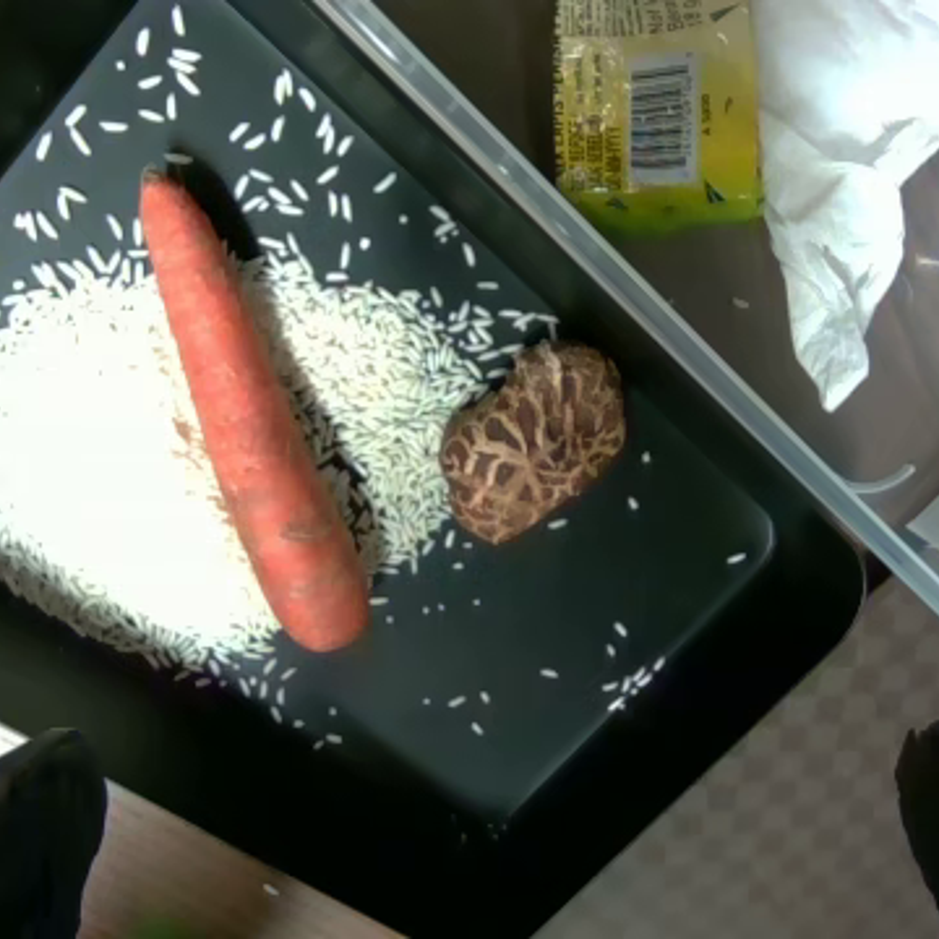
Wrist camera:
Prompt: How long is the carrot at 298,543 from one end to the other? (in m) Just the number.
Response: 0.133

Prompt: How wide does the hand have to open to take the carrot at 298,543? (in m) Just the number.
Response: 0.024

